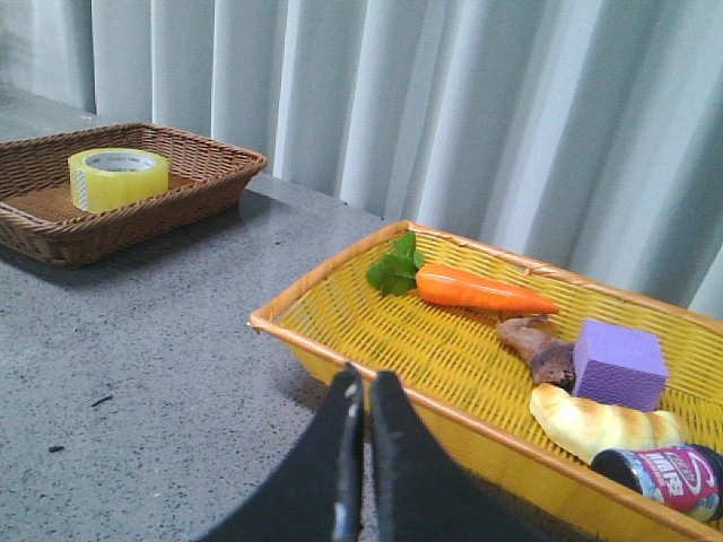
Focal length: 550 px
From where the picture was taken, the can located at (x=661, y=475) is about thirty-four centimetres away.
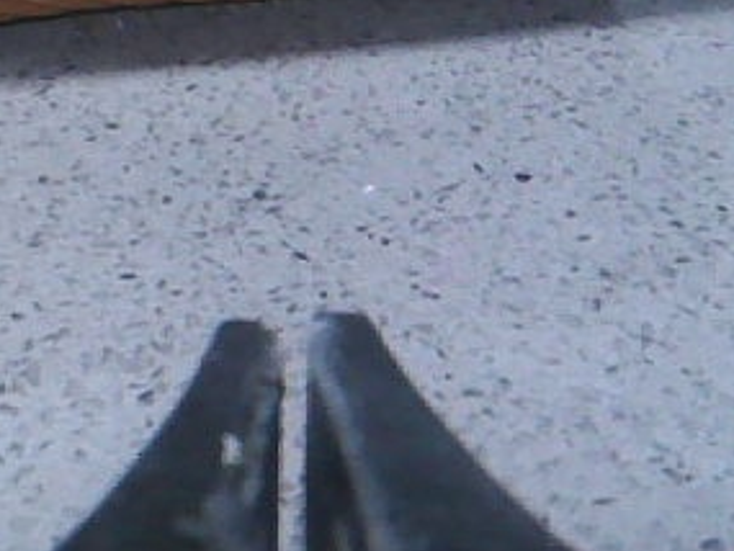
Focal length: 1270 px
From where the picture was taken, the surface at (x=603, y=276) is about twenty centimetres away.
